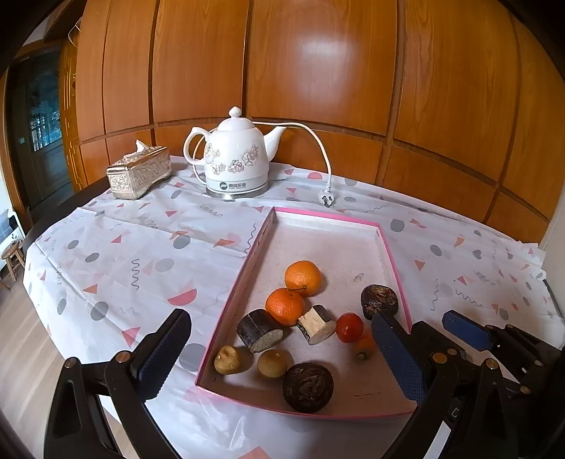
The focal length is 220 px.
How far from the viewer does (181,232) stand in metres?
0.341

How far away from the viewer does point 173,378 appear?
155 mm

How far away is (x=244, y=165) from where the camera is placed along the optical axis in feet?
1.351

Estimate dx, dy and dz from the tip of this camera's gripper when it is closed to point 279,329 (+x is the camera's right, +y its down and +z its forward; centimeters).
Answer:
(0.0, 3.8, 5.0)

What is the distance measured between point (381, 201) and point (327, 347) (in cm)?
40.8

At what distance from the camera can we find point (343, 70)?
0.369m

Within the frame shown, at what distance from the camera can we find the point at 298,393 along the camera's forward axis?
138 mm

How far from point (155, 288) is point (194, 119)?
0.550 metres

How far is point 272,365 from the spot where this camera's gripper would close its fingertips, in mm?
68

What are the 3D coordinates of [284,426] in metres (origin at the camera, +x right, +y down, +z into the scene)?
(0.003, 0.148, 0.133)

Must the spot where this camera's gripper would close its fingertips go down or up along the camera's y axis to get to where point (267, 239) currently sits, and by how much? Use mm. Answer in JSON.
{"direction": "up", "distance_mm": 44}

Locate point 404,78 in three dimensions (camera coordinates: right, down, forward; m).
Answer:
(0.290, -0.392, 0.331)

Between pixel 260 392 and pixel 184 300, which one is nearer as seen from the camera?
pixel 260 392

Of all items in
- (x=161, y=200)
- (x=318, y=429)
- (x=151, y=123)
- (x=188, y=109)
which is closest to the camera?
(x=318, y=429)

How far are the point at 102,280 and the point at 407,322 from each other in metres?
0.399

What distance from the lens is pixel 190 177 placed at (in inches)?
21.42

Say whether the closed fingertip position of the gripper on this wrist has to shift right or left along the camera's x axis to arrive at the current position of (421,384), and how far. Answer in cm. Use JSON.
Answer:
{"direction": "right", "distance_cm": 5.0}

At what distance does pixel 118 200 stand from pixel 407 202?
760 millimetres

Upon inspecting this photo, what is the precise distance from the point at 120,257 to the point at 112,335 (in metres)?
0.153

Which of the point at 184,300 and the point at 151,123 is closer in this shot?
the point at 184,300

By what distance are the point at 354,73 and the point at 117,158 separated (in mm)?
966

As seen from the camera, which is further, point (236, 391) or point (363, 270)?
point (363, 270)

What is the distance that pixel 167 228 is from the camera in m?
0.348

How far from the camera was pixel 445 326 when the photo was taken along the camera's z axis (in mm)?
144

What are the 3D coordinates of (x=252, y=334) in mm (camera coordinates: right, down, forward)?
(-24, 74, 171)

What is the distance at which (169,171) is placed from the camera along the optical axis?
1.813ft

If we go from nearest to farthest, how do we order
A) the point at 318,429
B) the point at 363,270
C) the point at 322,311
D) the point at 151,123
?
the point at 318,429 → the point at 322,311 → the point at 363,270 → the point at 151,123
